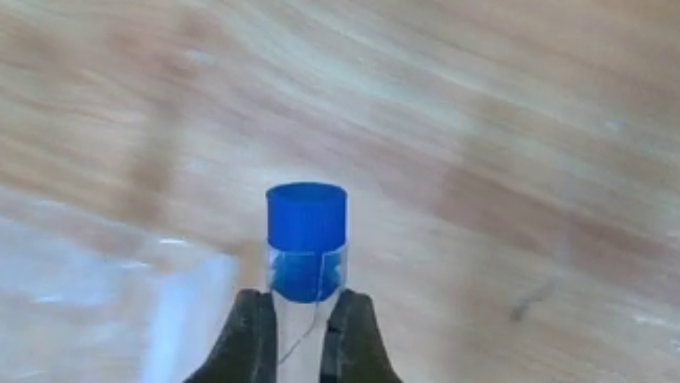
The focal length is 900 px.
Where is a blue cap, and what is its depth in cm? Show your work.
Pixel: (304, 204)
Opposite edges: (268, 217), (346, 217)
Apparent size = 346 − 268 = 78 px
Real size ≈ 1.2 cm
Depth = focal length × real size ÷ apparent size = 900 × 1.2 ÷ 78 = 13.8 cm
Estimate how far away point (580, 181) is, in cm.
21.9
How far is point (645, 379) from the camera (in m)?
0.223
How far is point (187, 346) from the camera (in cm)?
24.5
